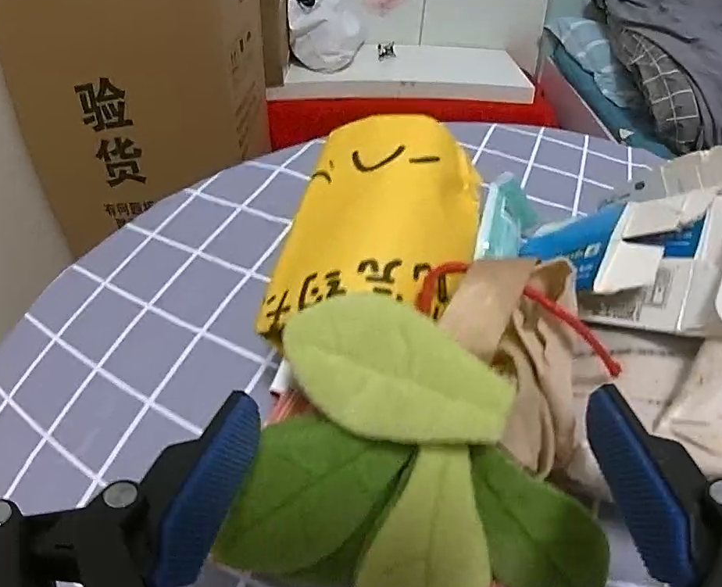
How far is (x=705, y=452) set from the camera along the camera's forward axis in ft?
0.322

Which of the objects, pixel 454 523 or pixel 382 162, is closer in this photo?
pixel 454 523

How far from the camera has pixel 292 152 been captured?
291mm

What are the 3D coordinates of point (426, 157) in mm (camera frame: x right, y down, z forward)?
(22, -46, 159)

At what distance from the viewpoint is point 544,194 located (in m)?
0.262

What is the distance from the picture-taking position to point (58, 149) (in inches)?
30.38

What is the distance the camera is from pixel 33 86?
0.667 m

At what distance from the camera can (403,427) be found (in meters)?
0.100

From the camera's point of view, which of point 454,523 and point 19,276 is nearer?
point 454,523

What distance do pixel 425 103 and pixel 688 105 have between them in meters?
0.626

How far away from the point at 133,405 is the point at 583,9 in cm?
151.1

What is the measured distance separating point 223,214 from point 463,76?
107.7cm

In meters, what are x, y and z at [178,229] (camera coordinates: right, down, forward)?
(-0.098, -0.033, 0.244)

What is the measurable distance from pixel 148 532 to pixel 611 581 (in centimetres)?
14.0

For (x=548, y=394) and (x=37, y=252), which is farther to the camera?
(x=37, y=252)

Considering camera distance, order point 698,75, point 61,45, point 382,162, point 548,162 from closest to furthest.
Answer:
point 382,162 → point 548,162 → point 61,45 → point 698,75

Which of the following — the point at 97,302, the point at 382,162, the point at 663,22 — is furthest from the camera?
the point at 663,22

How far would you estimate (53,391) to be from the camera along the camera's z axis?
17.6cm

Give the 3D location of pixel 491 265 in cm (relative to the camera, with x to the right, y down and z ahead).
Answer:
(3.6, -0.8, 13.1)

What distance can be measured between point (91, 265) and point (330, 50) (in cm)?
107.8

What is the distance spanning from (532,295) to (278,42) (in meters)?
1.116

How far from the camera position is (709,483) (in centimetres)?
6.4

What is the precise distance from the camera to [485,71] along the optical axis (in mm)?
1159
